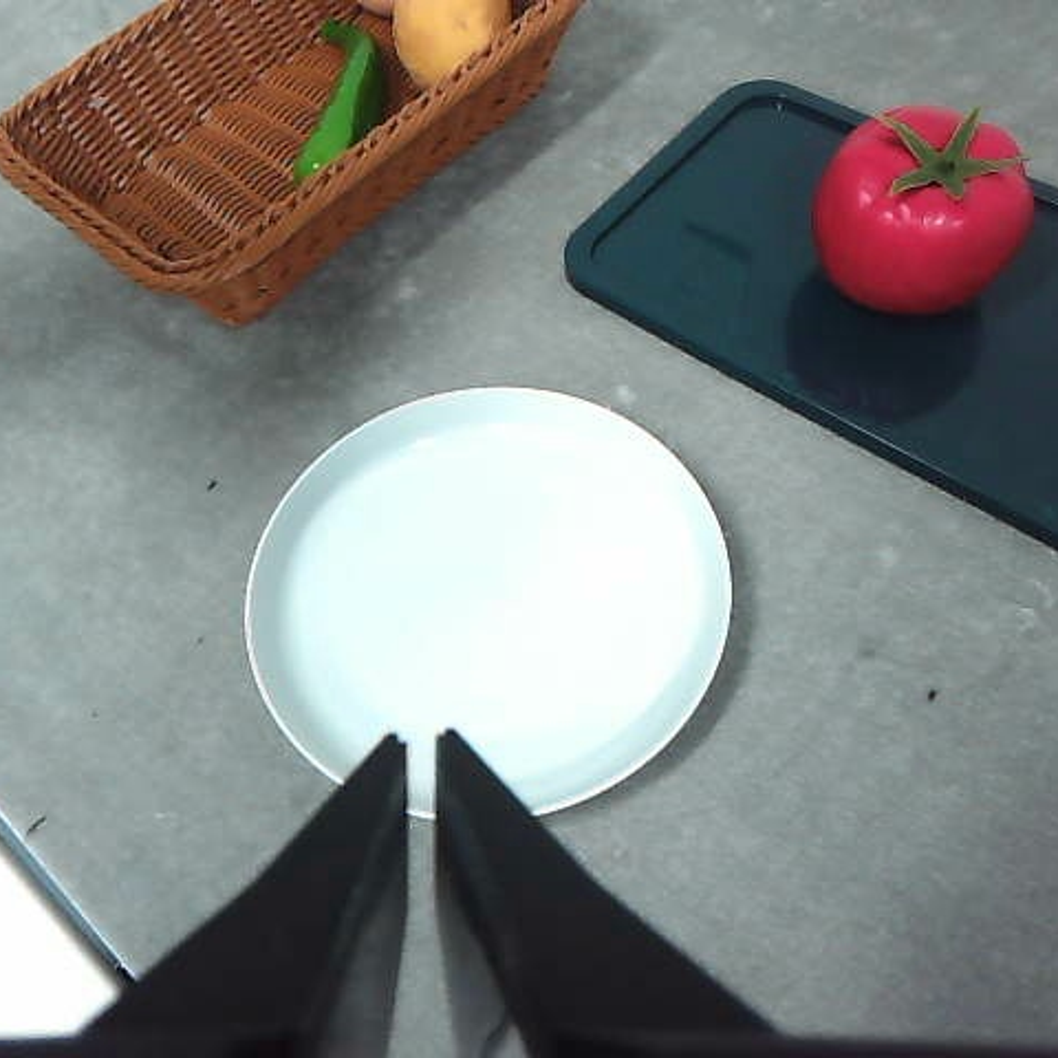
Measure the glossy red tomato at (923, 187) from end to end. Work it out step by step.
True span ≈ 8.0 cm
Endpoints: (923, 106), (923, 314)
Span in the image = 314 - 106 = 208 px
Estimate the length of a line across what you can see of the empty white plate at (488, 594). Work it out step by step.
True span ≈ 18.5 cm
Endpoints: (245, 602), (730, 602)
Span in the image = 730 - 245 = 485 px
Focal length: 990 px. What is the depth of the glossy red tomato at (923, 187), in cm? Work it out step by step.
Distance = focal length · true span / span in the image = 990 · 8.0 / 208 = 38.1 cm
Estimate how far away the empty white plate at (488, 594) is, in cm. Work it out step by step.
Distance = focal length · true span / span in the image = 990 · 18.5 / 485 = 37.8 cm
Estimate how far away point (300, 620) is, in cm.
39.9
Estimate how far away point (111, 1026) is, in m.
0.07
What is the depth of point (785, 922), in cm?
31.9
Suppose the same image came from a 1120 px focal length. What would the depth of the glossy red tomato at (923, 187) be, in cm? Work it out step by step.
Distance = focal length · true span / span in the image = 1120 · 8.0 / 208 = 43.1 cm
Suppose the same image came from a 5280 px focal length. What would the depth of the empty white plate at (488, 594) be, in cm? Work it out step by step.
Distance = focal length · true span / span in the image = 5280 · 18.5 / 485 = 201.4 cm
